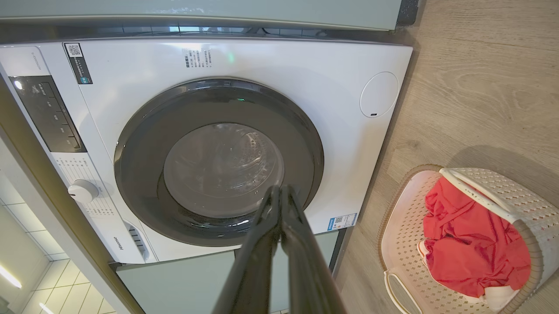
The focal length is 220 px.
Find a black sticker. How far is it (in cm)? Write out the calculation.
Pixel: (78, 63)
Opposite edges: (71, 43), (84, 84)
Size in the image = √((84 - 71)² + (84 - 43)²) = 43 px
True size ≈ 7.1 cm
Distance = focal length · true size / size in the image = 220 · 7.1 / 43 = 36.3 cm
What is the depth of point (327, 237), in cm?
82.5
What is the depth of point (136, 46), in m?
0.382
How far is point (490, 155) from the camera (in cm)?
39.2
